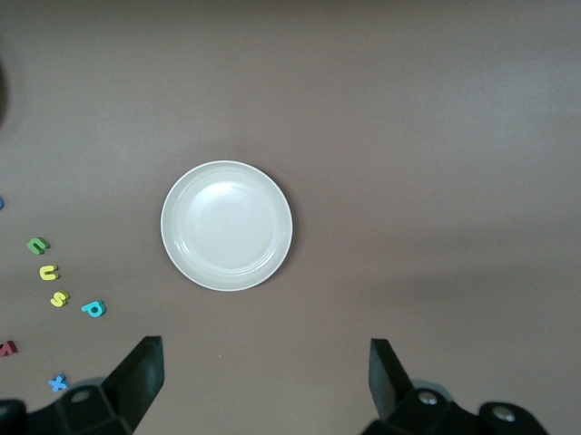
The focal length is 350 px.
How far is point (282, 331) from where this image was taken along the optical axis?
570mm

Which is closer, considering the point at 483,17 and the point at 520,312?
the point at 483,17

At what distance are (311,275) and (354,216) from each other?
0.114 metres

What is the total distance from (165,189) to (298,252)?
22.9 centimetres

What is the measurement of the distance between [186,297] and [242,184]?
0.207m

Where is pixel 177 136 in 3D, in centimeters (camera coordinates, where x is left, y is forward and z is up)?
(17.6, 53.6, 12.6)

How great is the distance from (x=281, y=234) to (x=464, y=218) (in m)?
0.282

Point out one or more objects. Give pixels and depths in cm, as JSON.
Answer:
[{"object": "beige plate", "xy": [227, 227], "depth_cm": 54.6}]

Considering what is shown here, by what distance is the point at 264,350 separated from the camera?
575mm

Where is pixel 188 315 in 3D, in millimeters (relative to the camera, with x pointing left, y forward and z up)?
(171, 572, -159)

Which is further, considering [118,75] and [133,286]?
[133,286]

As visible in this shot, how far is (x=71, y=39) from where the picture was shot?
522mm

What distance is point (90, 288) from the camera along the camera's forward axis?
57.1cm

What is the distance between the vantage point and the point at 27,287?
57.4 centimetres

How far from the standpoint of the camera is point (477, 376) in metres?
0.569

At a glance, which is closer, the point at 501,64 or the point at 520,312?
the point at 501,64

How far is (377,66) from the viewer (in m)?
0.515

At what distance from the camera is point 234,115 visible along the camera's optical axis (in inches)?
20.85
